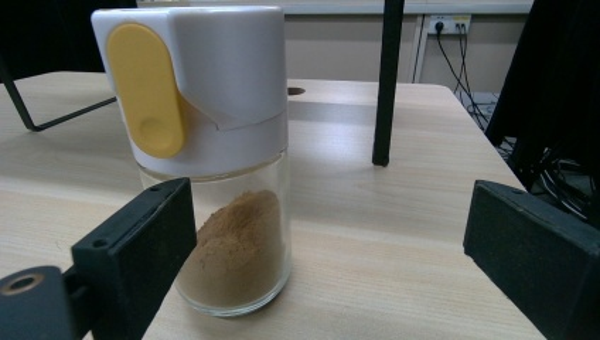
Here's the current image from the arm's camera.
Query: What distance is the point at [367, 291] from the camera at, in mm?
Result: 137 mm
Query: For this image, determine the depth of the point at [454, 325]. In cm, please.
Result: 12.2 cm
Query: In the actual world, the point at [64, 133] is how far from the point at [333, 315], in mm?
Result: 329 mm
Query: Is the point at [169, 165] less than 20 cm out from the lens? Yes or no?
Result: Yes
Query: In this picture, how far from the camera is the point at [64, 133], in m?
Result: 0.312 m
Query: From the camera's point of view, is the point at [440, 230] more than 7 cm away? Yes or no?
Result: Yes
